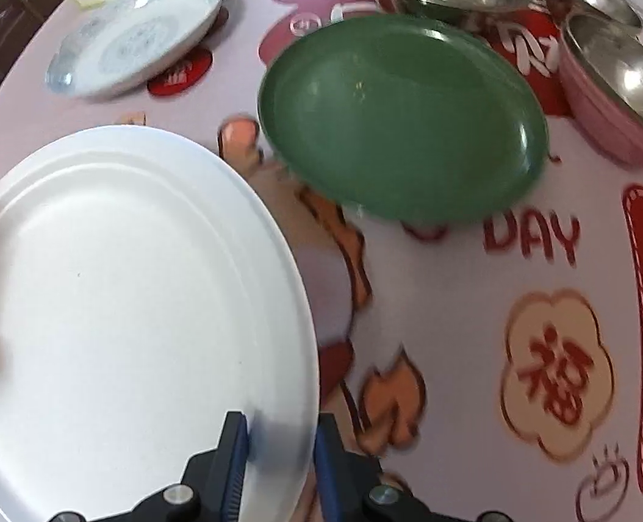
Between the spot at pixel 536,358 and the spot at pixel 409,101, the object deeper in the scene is the spot at pixel 409,101.
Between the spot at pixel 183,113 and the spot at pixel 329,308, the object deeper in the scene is the spot at pixel 183,113.
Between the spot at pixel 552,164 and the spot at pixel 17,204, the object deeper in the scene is the spot at pixel 552,164.
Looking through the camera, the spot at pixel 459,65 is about 220 millimeters away.
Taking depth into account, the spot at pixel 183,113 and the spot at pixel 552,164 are 249 millimeters apart.
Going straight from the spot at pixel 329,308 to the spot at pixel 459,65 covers 189 millimeters.
